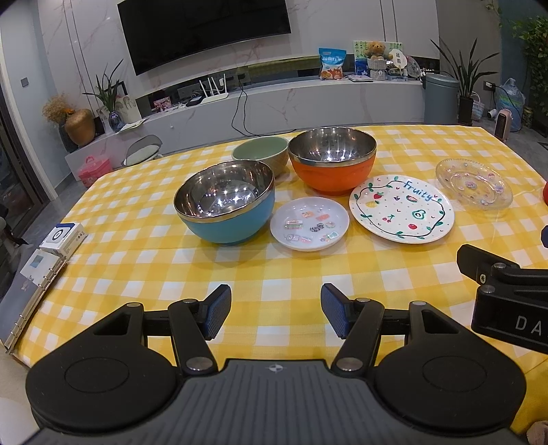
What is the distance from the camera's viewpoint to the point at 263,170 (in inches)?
12.38

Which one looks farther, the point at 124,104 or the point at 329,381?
the point at 124,104

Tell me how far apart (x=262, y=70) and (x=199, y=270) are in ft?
5.765

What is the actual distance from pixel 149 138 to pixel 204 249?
126.5 cm

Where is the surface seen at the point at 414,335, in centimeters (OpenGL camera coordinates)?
(4.6, -3.5, -6.9)

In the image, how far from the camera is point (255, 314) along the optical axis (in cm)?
23.7

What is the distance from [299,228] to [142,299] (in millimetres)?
211

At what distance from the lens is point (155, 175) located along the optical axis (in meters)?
0.530

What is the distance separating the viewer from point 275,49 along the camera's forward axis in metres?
1.469

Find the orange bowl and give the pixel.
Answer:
(332, 159)

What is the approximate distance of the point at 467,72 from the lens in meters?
1.241

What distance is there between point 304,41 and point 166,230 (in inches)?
67.56

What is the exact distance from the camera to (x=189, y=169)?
1.678ft

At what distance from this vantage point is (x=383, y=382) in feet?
0.164

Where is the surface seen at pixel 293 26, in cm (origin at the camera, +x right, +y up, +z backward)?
(12.5, 138.4, -134.0)

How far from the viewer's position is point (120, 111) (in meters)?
1.671

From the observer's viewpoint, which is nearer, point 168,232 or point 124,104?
point 168,232

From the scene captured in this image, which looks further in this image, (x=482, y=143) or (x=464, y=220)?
(x=482, y=143)
